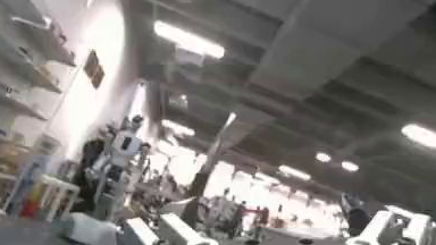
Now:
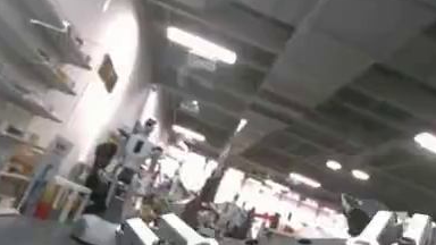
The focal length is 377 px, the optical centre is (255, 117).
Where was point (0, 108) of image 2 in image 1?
out of view
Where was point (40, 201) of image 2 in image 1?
[26, 200]
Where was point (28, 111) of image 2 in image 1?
[12, 110]
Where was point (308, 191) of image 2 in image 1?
[298, 183]
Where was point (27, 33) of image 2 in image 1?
[8, 31]
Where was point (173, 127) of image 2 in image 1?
[162, 122]
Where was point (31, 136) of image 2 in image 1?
[15, 136]
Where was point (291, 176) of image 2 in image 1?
[281, 169]
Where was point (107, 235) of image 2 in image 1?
[97, 233]
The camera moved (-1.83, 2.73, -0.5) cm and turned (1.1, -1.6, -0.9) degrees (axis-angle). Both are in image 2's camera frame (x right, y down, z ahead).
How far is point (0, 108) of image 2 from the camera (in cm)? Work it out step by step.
In image 1: out of view, so can't triangulate
Depth ≈ 364.0 cm
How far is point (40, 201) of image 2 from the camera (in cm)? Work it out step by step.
In image 1: (26, 200)
Lens distortion: small
Without the rotation = (26, 200) rotated by (-1.1, 1.6, 0.9) degrees = (38, 203)
Disparity in x = 38 − 40 = -2 px, too small to triangulate
Depth ≈ 514.0 cm
